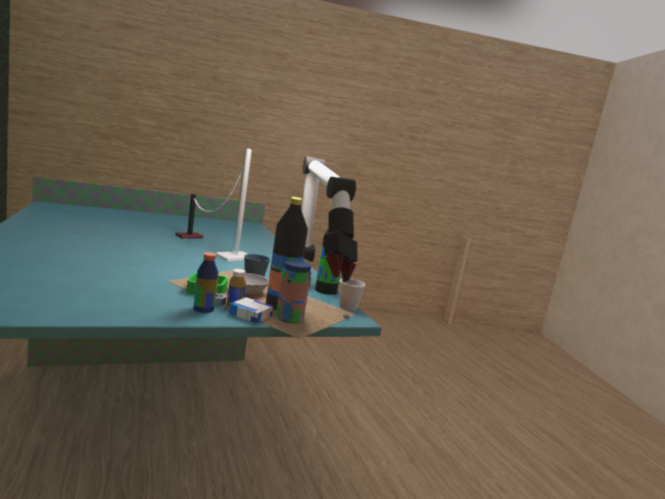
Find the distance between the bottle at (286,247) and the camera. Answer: The bottle at (286,247) appears at a camera distance of 118 cm.
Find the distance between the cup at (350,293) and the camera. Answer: The cup at (350,293) appears at a camera distance of 131 cm.
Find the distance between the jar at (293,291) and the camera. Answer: The jar at (293,291) appears at a camera distance of 112 cm.
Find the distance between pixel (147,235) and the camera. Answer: Pixel (147,235) appears at a camera distance of 182 cm.
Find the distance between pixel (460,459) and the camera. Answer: Pixel (460,459) appears at a camera distance of 213 cm.
